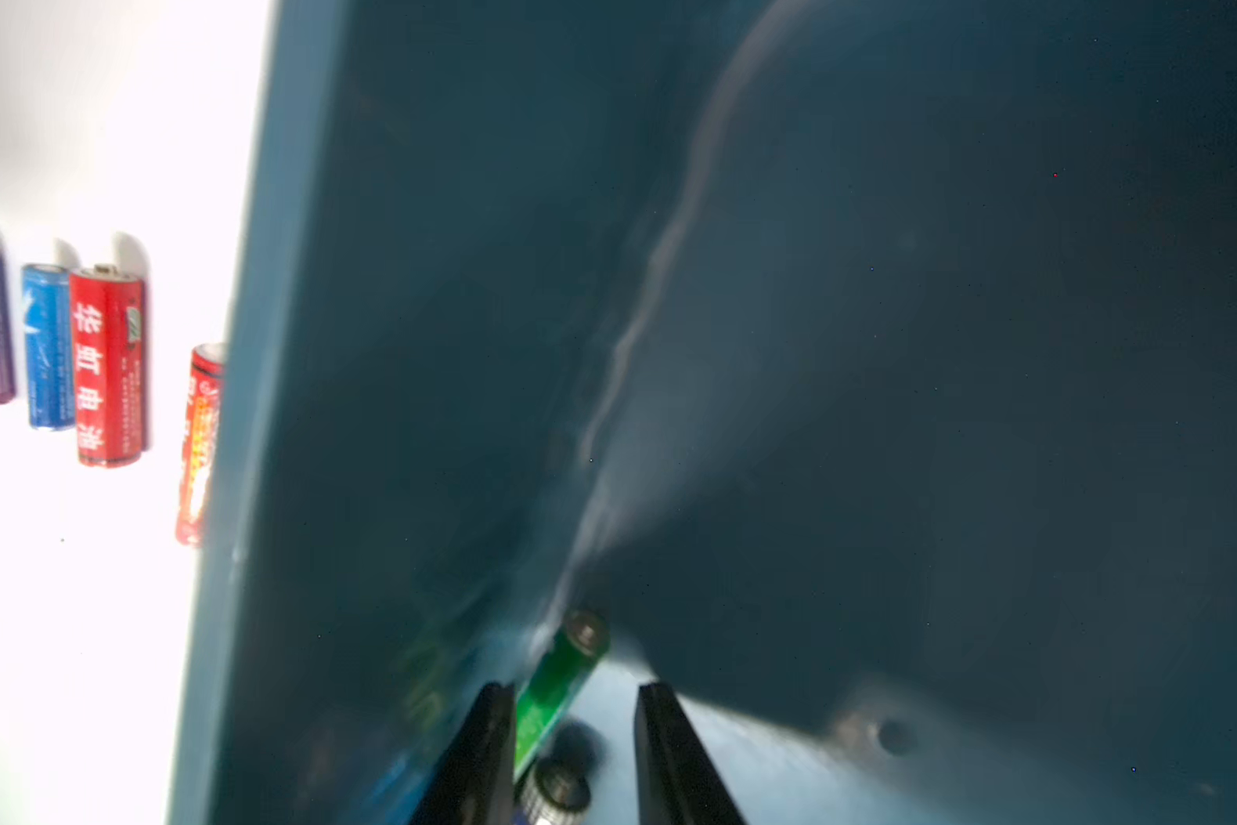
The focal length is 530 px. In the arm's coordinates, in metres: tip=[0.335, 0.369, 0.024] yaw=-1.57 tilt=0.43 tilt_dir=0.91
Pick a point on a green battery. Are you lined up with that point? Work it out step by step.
Green battery: pixel (578, 648)
Spot straight below the gripper: (573, 691)
Gap right in the picture ≈ 0.001 m
Gap up in the picture ≈ 0.008 m
Picture right, in the arm's axes = (cos(yaw), sin(yaw)) = (cos(-1.57), sin(-1.57)) = (0.001, -1.000)
Picture up, in the arm's axes = (-sin(yaw), cos(yaw)) = (1.000, 0.001)
Move = gap right * picture right + gap up * picture up = 0.001 * (0.001, -1.000) + 0.008 * (1.000, 0.001) = (0.008, -0.001) m
Goal = tip + move = (0.335, 0.369) + (0.008, -0.001) = (0.343, 0.368) m
Distance to move = sqrt(0.008^2 + (-0.001)^2) = 0.008 m
Lined up (within 0.02 m)? 0.008 < 0.02, so yes
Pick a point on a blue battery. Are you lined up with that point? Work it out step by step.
Blue battery: pixel (46, 280)
Spot straight below the gripper: (573, 691)
Gap right in the picture ≈ -0.145 m
Gap up in the picture ≈ 0.071 m
Picture right, in the arm's axes = (cos(yaw), sin(yaw)) = (cos(-1.57), sin(-1.57)) = (0.001, -1.000)
Picture up, in the arm's axes = (-sin(yaw), cos(yaw)) = (1.000, 0.001)
Move = gap right * picture right + gap up * picture up = -0.145 * (0.001, -1.000) + 0.071 * (1.000, 0.001) = (0.071, 0.145) m
Goal = tip + move = (0.335, 0.369) + (0.071, 0.145) = (0.406, 0.514) m
Distance to move = sqrt(0.071^2 + 0.145^2) = 0.161 m
Lined up (within 0.02 m)? 0.161 >= 0.02, so no
